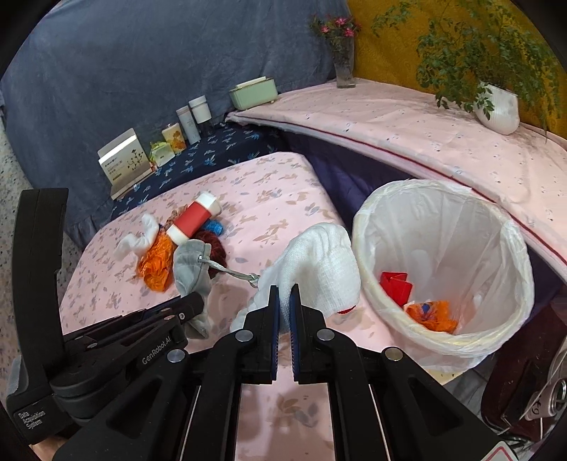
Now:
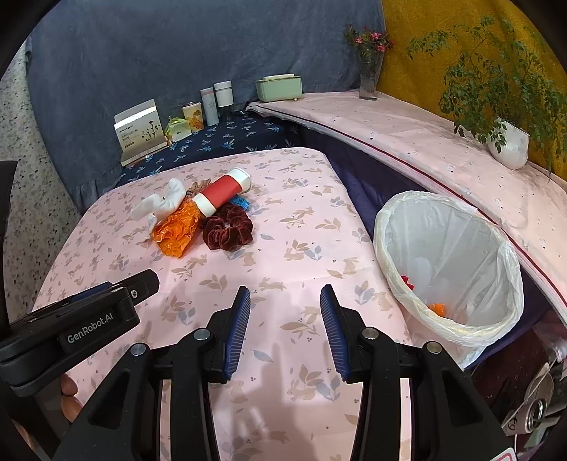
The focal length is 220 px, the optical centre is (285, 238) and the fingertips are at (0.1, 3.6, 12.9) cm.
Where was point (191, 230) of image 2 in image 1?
[167, 264]
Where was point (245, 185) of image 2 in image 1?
[213, 209]
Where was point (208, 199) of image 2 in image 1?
[180, 230]
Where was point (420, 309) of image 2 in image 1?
[405, 324]
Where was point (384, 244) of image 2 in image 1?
[363, 251]
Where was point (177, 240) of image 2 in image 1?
[157, 275]
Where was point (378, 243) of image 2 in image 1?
[356, 251]
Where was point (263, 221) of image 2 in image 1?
[237, 243]
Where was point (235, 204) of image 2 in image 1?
[207, 230]
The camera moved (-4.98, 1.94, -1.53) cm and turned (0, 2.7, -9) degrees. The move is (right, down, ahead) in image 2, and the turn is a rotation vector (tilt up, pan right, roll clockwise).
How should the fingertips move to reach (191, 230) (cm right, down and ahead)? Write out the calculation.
Match in image 1: (167, 264)
Lens distortion: too large to triangulate
Depth by eye ≈ 27.0 cm
Right of the camera ≈ -12.2 cm
Down from the camera ≈ -1.0 cm
From the fingertips = (right, down, depth) - fingertips = (-12.2, -1.0, 27.0) - (0.1, 3.6, 12.9) = (-12.3, -4.6, 14.1) cm
Between the fingers? no
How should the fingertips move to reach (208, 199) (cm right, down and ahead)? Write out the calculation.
Match in image 1: (180, 230)
Lens distortion: too large to triangulate
Depth by eye ≈ 29.4 cm
Right of the camera ≈ -10.8 cm
Down from the camera ≈ -5.5 cm
From the fingertips = (right, down, depth) - fingertips = (-10.8, -5.5, 29.4) - (0.1, 3.6, 12.9) = (-10.9, -9.1, 16.5) cm
Between the fingers? no
